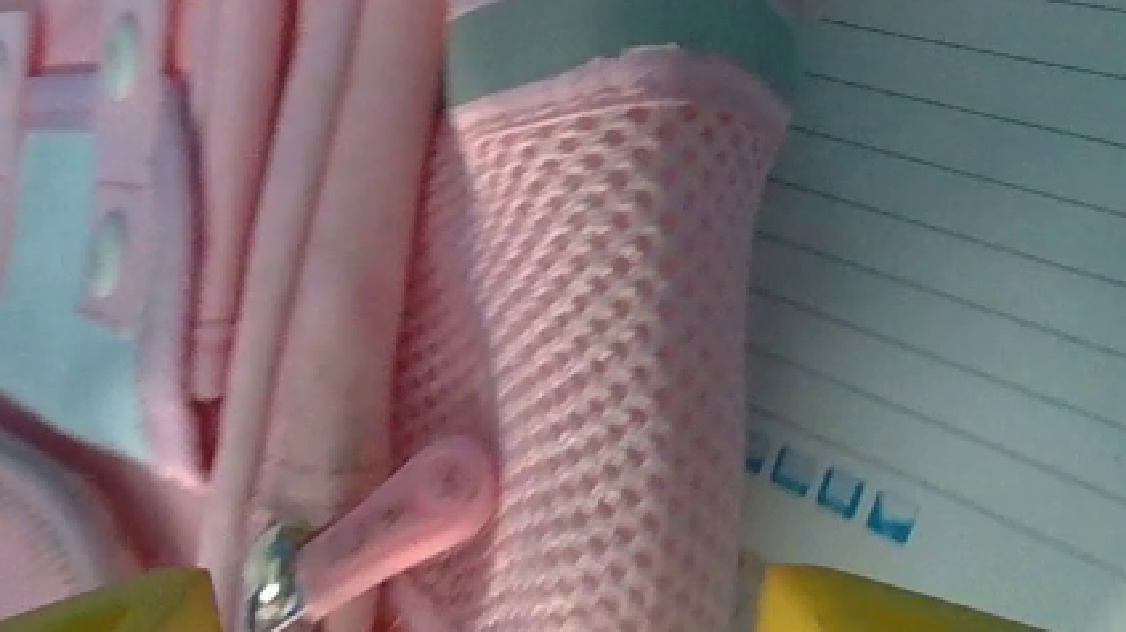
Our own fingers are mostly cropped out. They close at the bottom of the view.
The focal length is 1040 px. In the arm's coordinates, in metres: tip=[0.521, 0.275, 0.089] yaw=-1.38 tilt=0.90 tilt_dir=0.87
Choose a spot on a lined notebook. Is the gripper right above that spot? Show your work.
Lined notebook: at (1052, 250)
Going straight down, the gripper lands at: (611, 592)
Error right in the image ~ 0.037 m
Error up in the image ~ 0.039 m
Image right, in the arm's axes = (cos(yaw), sin(yaw)) = (cos(-1.38), sin(-1.38)) = (0.190, -0.982)
Image up, in the arm's axes = (-sin(yaw), cos(yaw)) = (0.982, 0.190)
Move = error right * image right + error up * image up = 0.037 * (0.190, -0.982) + 0.039 * (0.982, 0.190) = (0.045, -0.029) m
Target = tip + move = (0.521, 0.275) + (0.045, -0.029) = (0.566, 0.246) m
Distance to move = sqrt(0.045**2 + (-0.029)**2) = 0.054 m
Lined up (within 0.02 m)? 0.054 >= 0.02, so no
